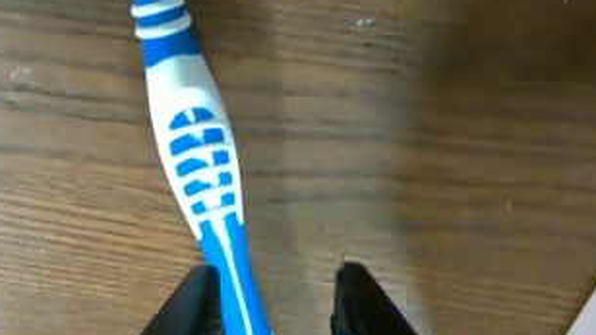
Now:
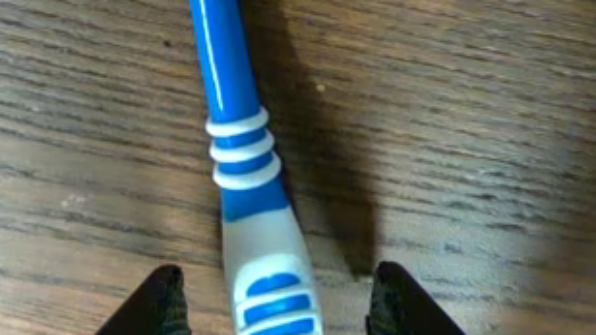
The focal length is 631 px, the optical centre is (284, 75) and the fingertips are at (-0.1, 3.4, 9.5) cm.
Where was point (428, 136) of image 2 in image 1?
out of view
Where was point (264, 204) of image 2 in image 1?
[177, 49]
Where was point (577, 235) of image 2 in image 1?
[444, 75]
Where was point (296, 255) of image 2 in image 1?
[210, 94]
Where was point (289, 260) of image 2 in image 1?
[203, 97]
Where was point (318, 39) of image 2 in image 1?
out of view
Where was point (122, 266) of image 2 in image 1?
[69, 131]
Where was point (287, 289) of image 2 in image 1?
[203, 122]
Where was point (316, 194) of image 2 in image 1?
[227, 51]
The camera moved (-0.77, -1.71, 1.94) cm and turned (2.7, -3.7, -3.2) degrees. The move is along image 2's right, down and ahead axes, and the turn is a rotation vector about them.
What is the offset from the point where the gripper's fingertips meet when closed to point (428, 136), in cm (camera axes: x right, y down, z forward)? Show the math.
Match in image 1: out of view, so can't triangulate
Depth ≈ 9.1 cm
Right of the camera = (x - centre x) · depth / focal length = (428 - 284) · 9.1 / 631 = 2.1 cm
Down from the camera = (y - centre y) · depth / focal length = (136 - 75) · 9.1 / 631 = 0.9 cm
Offset = (right, down, depth) - fingertips = (2.1, 0.9, 9.1) - (-0.1, 3.4, 9.5) = (2.2, -2.5, -0.4) cm
Between the fingers? no
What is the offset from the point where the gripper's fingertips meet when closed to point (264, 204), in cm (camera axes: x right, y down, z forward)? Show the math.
Match in image 1: (177, 49)
Lens distortion: small
With the camera's turn undone = (177, 49) rotated by (-2.7, 3.7, 3.2) degrees = (219, 74)
Parallax in y = 74 - 204 = -130 px
Pixels from centre = 74 - 75 = -1 px
Depth = (focal length · move down - pixels from centre · move ahead) / parallax = (631 · (-1.71) - (-1) · 1.94) / (-130) = (-1079.01 - (-1.94)) / (-130) = -1077.07 / (-130) = 8.3 cm
Right of the camera = (x - centre x) · depth / focal length = (264 - 284) · 8.3 / 631 = -0.3 cm
Down from the camera = (y - centre y) · depth / focal length = (204 - 75) · 8.3 / 631 = 1.7 cm
Offset = (right, down, depth) - fingertips = (-0.3, 1.7, 8.3) - (-0.1, 3.4, 9.5) = (-0.2, -1.7, -1.2) cm
Between the fingers? no
